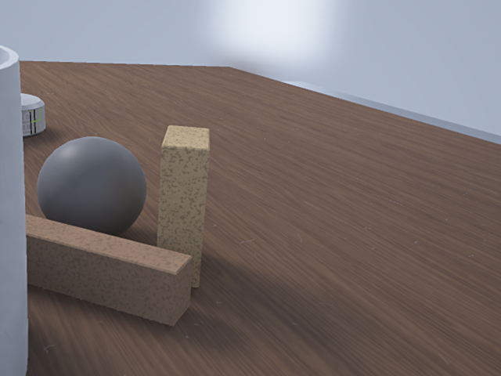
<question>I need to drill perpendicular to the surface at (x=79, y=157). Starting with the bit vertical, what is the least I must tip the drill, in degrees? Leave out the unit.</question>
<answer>36</answer>
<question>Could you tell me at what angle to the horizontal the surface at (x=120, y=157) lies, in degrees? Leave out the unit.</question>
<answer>38</answer>
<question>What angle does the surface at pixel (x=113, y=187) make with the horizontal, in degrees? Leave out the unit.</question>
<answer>67</answer>
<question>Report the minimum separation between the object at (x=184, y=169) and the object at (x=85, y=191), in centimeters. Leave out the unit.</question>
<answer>1.5</answer>
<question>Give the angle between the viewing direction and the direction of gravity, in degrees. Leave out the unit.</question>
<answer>70</answer>
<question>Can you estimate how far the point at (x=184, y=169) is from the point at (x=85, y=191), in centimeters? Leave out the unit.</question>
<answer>6.7</answer>
